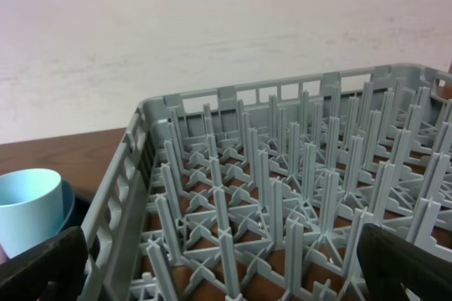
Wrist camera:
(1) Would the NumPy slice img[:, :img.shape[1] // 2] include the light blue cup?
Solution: yes
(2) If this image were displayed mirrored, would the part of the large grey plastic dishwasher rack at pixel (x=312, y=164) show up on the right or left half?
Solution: left
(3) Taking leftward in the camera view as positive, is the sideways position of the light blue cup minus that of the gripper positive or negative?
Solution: positive
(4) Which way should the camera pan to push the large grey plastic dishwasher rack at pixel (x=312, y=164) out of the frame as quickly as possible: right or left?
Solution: left
